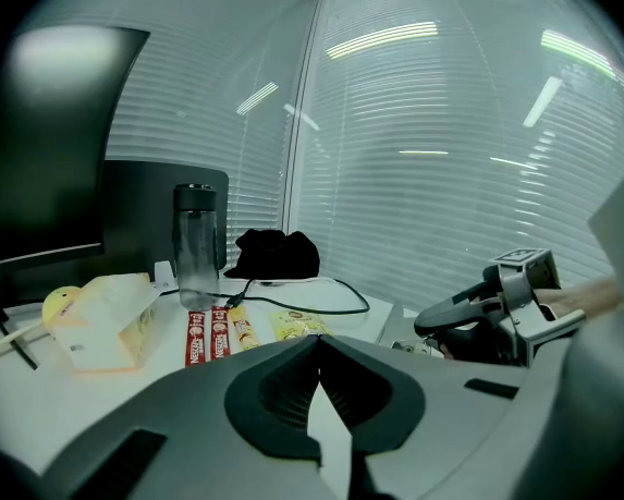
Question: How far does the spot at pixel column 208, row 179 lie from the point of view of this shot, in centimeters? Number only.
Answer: 30.1

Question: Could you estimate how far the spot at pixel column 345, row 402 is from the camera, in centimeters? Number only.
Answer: 7.2

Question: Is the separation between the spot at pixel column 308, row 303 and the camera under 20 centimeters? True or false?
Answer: False

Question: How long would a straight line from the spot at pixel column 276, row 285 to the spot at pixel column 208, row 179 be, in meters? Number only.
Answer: 0.272

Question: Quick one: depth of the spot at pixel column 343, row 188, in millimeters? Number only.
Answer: 432

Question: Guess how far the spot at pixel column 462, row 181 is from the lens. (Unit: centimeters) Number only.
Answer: 25.2

